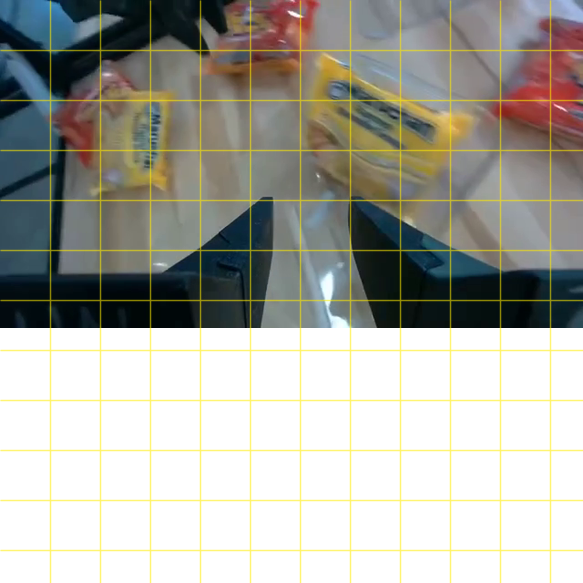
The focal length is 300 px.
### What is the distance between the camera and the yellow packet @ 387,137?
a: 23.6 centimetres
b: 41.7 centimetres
a

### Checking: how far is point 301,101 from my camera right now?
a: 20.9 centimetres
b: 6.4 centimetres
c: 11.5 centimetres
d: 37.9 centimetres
d

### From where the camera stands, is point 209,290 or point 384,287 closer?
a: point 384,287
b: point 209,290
b

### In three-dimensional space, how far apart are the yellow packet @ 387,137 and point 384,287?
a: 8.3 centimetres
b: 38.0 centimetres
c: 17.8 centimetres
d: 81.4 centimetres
c

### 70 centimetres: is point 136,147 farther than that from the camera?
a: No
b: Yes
a

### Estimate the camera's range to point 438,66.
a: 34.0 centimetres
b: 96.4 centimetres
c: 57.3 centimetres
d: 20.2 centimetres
a

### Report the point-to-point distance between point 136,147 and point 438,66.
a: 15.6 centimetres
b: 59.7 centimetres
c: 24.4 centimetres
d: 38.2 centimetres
d

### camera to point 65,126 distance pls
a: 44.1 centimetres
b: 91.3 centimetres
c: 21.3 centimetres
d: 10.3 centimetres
a

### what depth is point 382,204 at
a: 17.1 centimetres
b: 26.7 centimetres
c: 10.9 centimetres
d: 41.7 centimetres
b

